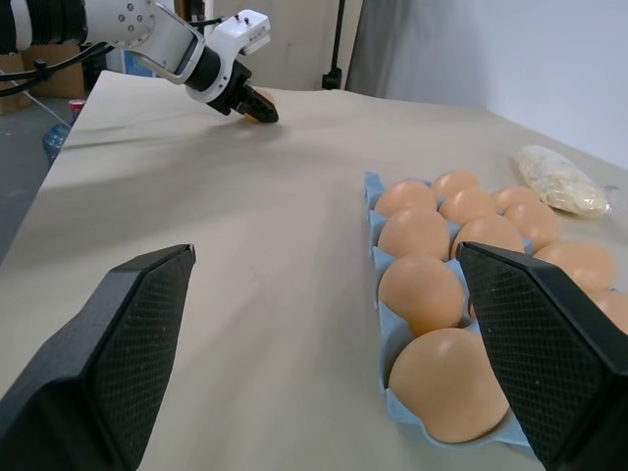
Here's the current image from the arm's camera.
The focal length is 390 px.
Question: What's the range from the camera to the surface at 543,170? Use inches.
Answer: 17.7 inches.

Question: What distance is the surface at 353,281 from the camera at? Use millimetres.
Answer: 254 millimetres.

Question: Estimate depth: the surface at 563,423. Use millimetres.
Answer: 63 millimetres.

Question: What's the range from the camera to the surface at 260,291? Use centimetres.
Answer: 23.0 centimetres.

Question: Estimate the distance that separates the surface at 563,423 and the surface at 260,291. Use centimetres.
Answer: 18.1 centimetres.

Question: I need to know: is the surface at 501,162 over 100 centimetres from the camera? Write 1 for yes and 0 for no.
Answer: 0

